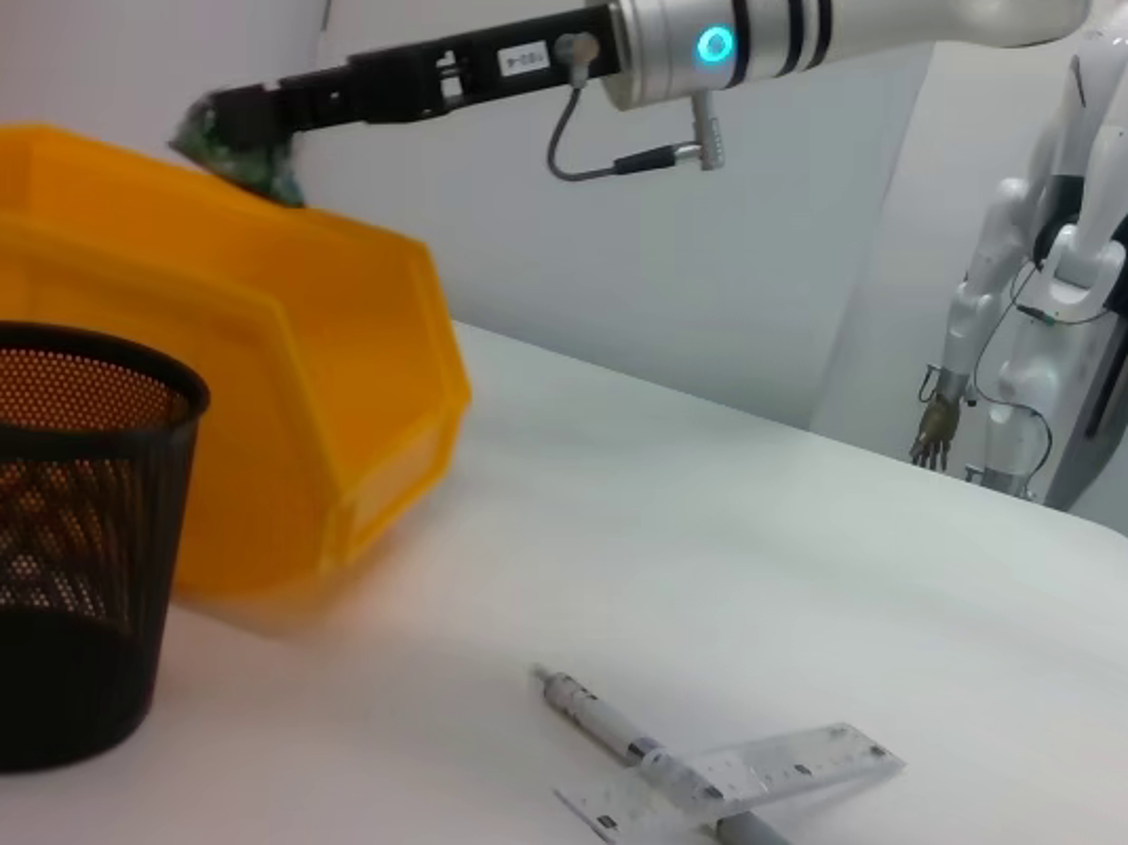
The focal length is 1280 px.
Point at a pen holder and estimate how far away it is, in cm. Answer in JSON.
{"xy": [74, 561], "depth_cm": 34.3}
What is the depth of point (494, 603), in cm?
51.9
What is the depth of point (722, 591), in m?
0.589
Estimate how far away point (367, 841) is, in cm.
36.8
